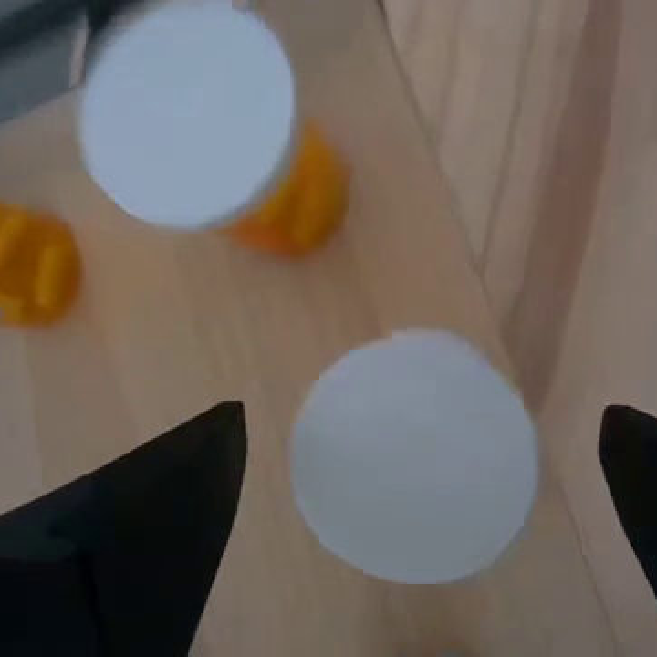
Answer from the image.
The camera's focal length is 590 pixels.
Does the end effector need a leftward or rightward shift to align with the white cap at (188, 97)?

left

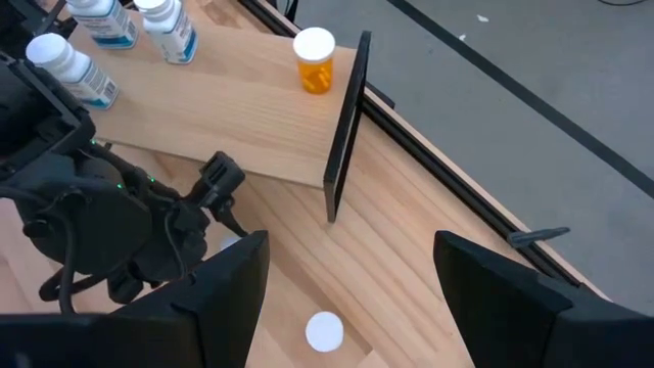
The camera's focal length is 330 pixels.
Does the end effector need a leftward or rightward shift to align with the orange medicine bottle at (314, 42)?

left

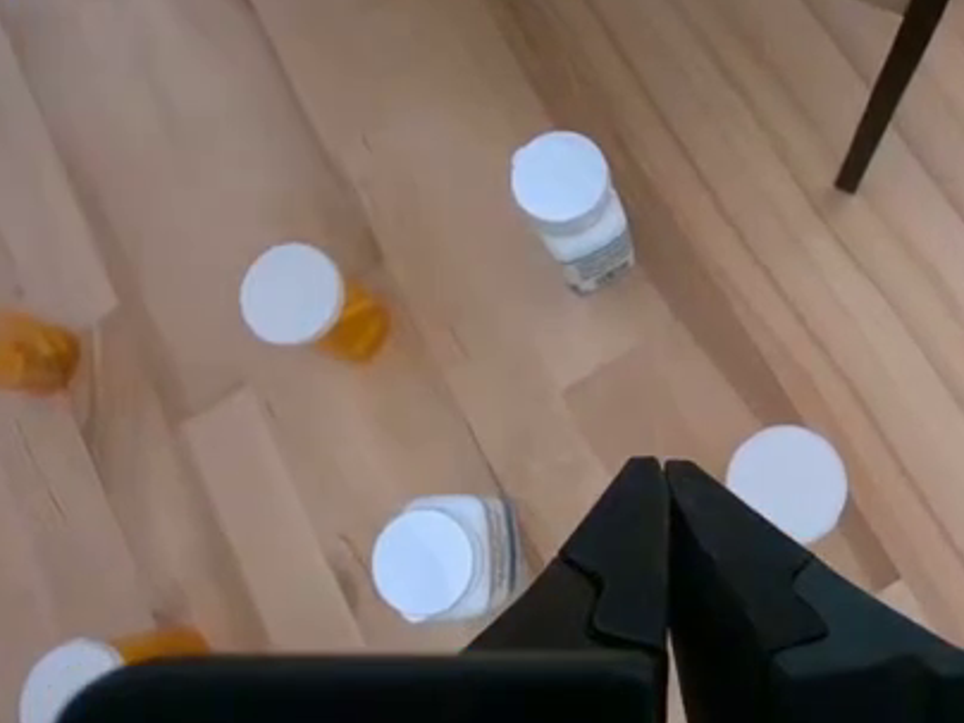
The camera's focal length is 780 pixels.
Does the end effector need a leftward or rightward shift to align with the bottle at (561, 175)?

left

